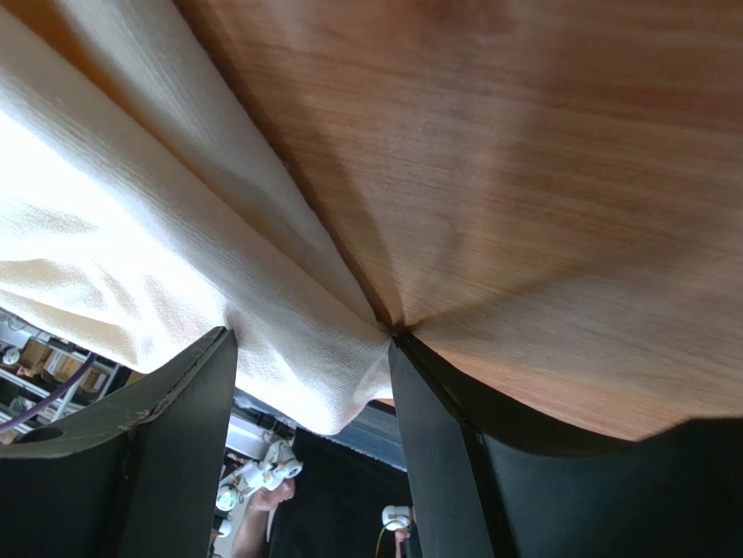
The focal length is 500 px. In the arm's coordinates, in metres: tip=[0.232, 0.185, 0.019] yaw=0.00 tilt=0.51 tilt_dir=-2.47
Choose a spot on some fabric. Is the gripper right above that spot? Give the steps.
Fabric: at (68, 117)
Going straight down, the gripper lands at: (312, 334)
Offset right in the picture ≈ -0.041 m
Offset up in the picture ≈ 0.080 m
Picture right, in the arm's axes = (cos(yaw), sin(yaw)) = (cos(0.00), sin(0.00)) = (1.000, 0.000)
Picture up, in the arm's axes = (-sin(yaw), cos(yaw)) = (0.000, 1.000)
Move = offset right * picture right + offset up * picture up = -0.041 * (1.000, 0.000) + 0.080 * (0.000, 1.000) = (-0.041, 0.080) m
New position = tip + move = (0.232, 0.185) + (-0.041, 0.080) = (0.191, 0.265) m
Length of the move = sqrt((-0.041)^2 + 0.080^2) = 0.090 m
Lined up (within 0.02 m)? 0.090 >= 0.02, so no
